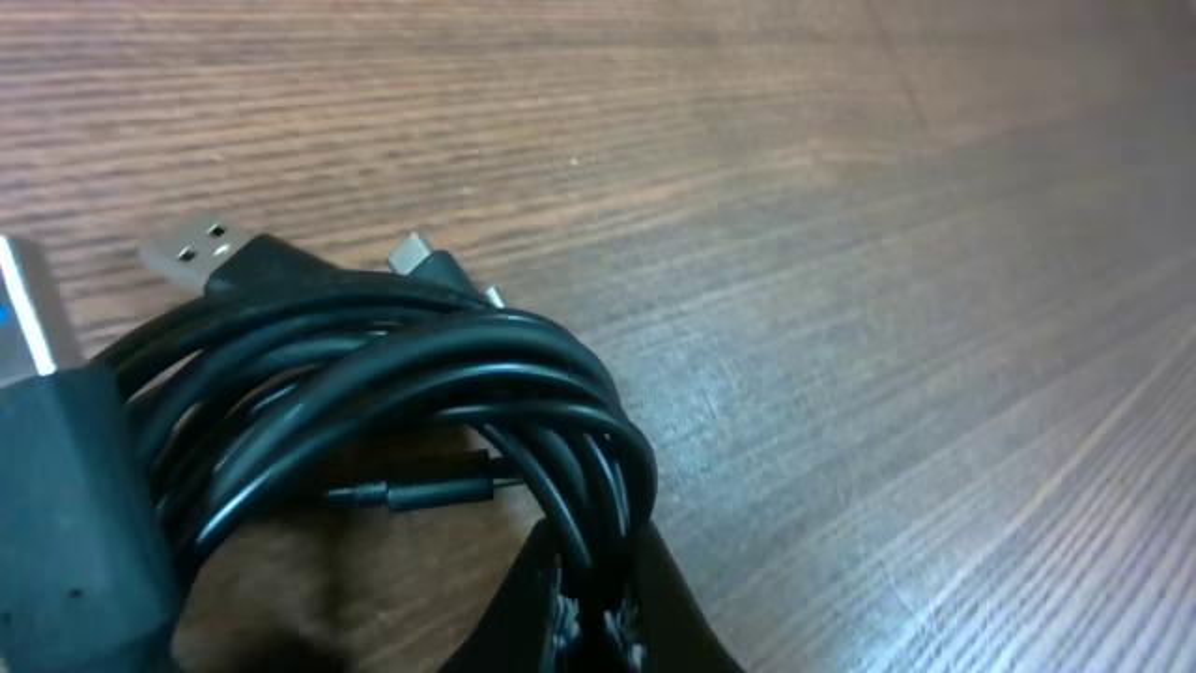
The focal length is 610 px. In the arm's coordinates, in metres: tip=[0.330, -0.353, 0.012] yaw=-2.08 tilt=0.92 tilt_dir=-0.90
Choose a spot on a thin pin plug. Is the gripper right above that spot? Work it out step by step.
Thin pin plug: pixel (421, 490)
Where the gripper would land: (593, 552)
Gap right in the image ≈ -0.025 m
Gap up in the image ≈ 0.009 m
Image right, in the arm's axes = (cos(yaw), sin(yaw)) = (cos(-2.08), sin(-2.08)) = (-0.487, -0.873)
Image up, in the arm's axes = (-sin(yaw), cos(yaw)) = (0.873, -0.487)
Move = gap right × image right + gap up × image up = -0.025 × (-0.487, -0.873) + 0.009 × (0.873, -0.487) = (0.020, 0.017) m
Target = tip + move = (0.330, -0.353) + (0.020, 0.017) = (0.350, -0.336) m
Length of the move = √(0.020² + 0.017²) = 0.026 m
Lined up (within 0.02 m)? 0.026 ≥ 0.02, so no
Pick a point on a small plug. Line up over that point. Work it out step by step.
Small plug: pixel (421, 257)
Where the gripper would land: (593, 552)
Gap right in the image ≈ -0.030 m
Gap up in the image ≈ 0.051 m
Image right, in the arm's axes = (cos(yaw), sin(yaw)) = (cos(-2.08), sin(-2.08)) = (-0.487, -0.873)
Image up, in the arm's axes = (-sin(yaw), cos(yaw)) = (0.873, -0.487)
Move = gap right × image right + gap up × image up = -0.030 × (-0.487, -0.873) + 0.051 × (0.873, -0.487) = (0.059, 0.001) m
Target = tip + move = (0.330, -0.353) + (0.059, 0.001) = (0.389, -0.352) m
Length of the move = √(0.059² + 0.001²) = 0.059 m
Lined up already (within 0.02 m)? 0.059 ≥ 0.02, so no
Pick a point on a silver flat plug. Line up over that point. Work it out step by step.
Silver flat plug: pixel (197, 247)
Where the gripper would land: (593, 552)
Gap right in the image ≈ -0.065 m
Gap up in the image ≈ 0.046 m
Image right, in the arm's axes = (cos(yaw), sin(yaw)) = (cos(-2.08), sin(-2.08)) = (-0.487, -0.873)
Image up, in the arm's axes = (-sin(yaw), cos(yaw)) = (0.873, -0.487)
Move = gap right × image right + gap up × image up = -0.065 × (-0.487, -0.873) + 0.046 × (0.873, -0.487) = (0.072, 0.034) m
Target = tip + move = (0.330, -0.353) + (0.072, 0.034) = (0.402, -0.319) m
Length of the move = √(0.072² + 0.034²) = 0.080 m
Lined up already (within 0.02 m)? 0.080 ≥ 0.02, so no
